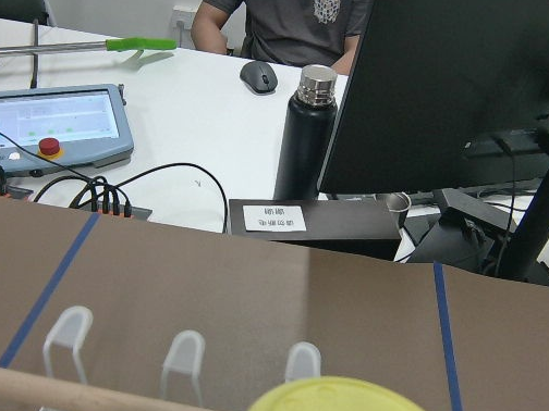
the spot at (26, 177) distance from lens	76.6 cm.
nearer item, the spot at (461, 294) vs the spot at (210, 147)	The spot at (461, 294).
camera range to the spot at (261, 197)	80.8 cm.
camera range gap the spot at (50, 70) over the spot at (415, 358)	53.4 cm.
distance from the spot at (26, 177) to the spot at (210, 147)	29.5 cm.
d(the spot at (461, 294), the spot at (50, 70))	89.0 cm.
